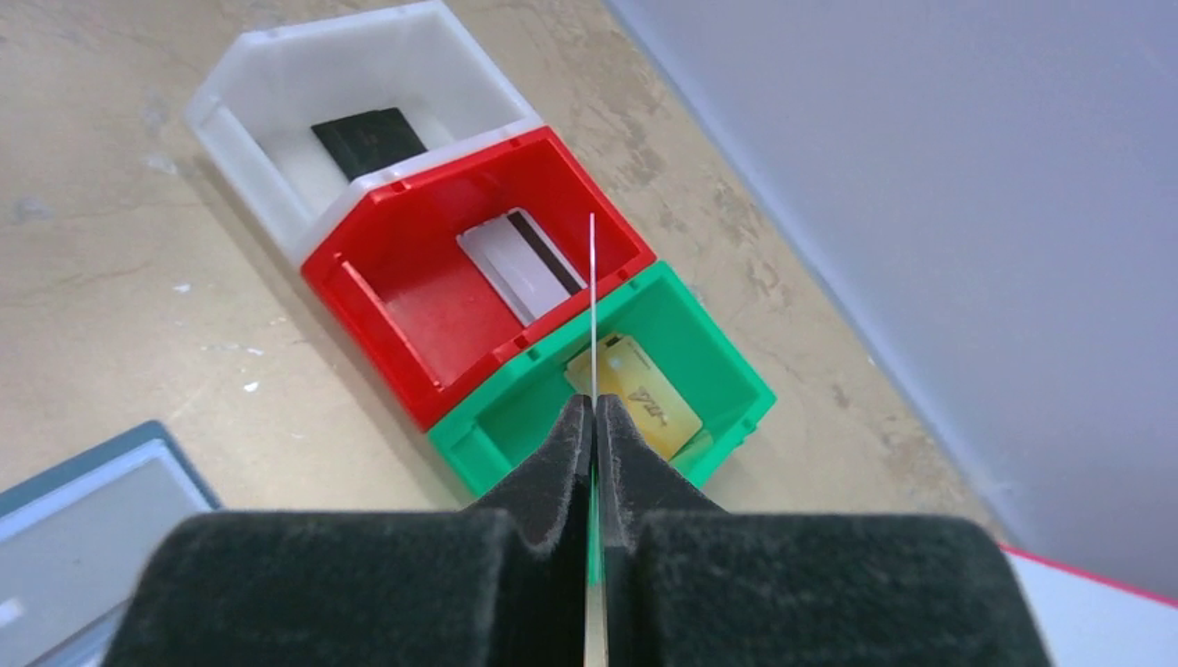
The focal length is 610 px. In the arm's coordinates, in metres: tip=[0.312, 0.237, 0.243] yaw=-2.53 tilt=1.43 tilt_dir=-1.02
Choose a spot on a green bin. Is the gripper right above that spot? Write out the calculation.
Green bin: pixel (509, 421)
Going straight down, the gripper lands at: (424, 561)
Error right in the image ≈ 0.041 m
Error up in the image ≈ 0.088 m
Image right, in the arm's axes = (cos(yaw), sin(yaw)) = (cos(-2.53), sin(-2.53)) = (-0.819, -0.574)
Image up, in the arm's axes = (-sin(yaw), cos(yaw)) = (0.574, -0.819)
Move = error right * image right + error up * image up = 0.041 * (-0.819, -0.574) + 0.088 * (0.574, -0.819) = (0.017, -0.096) m
Target = tip + move = (0.312, 0.237) + (0.017, -0.096) = (0.329, 0.141) m
Distance to move = sqrt(0.017^2 + (-0.096)^2) = 0.097 m
Lined up (within 0.02 m)? 0.097 >= 0.02, so no
